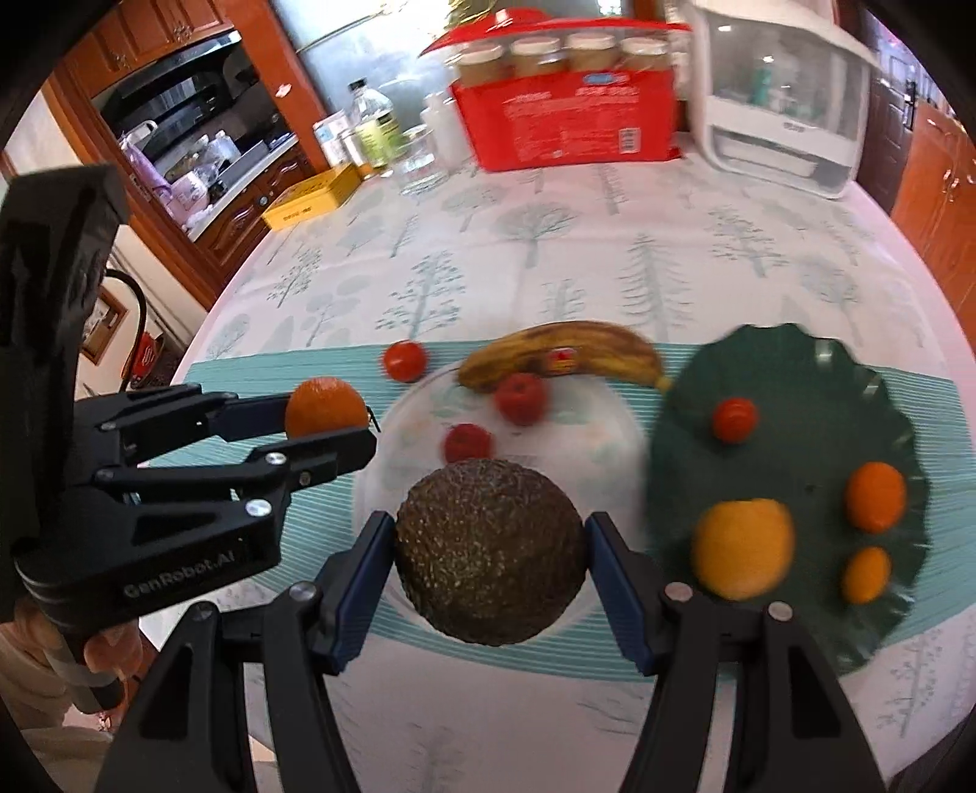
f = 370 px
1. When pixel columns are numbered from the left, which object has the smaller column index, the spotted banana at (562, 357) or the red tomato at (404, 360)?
the red tomato
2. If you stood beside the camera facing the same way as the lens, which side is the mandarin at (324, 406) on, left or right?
left
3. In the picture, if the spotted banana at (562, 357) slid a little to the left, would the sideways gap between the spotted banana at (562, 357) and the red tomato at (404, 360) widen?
no
